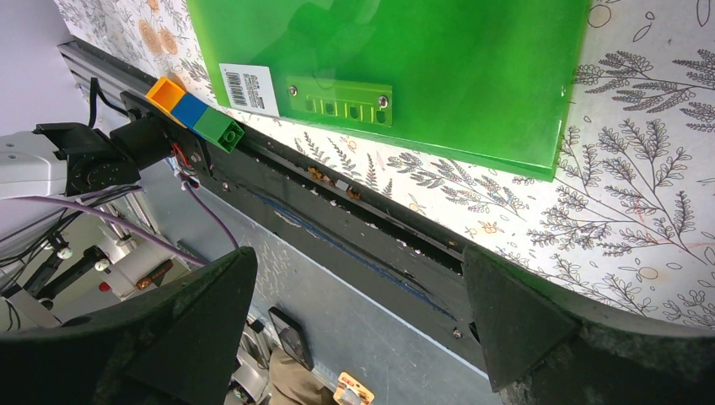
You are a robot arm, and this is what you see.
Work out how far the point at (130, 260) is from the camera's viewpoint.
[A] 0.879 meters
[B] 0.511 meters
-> A
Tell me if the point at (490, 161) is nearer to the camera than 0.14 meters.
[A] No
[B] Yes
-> A
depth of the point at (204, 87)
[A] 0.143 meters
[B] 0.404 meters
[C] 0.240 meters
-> B
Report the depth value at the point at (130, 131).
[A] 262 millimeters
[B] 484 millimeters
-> B
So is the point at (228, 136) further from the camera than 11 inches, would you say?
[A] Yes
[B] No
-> A
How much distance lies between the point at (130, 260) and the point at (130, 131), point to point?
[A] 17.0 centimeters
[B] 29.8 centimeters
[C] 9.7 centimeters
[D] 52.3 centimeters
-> D
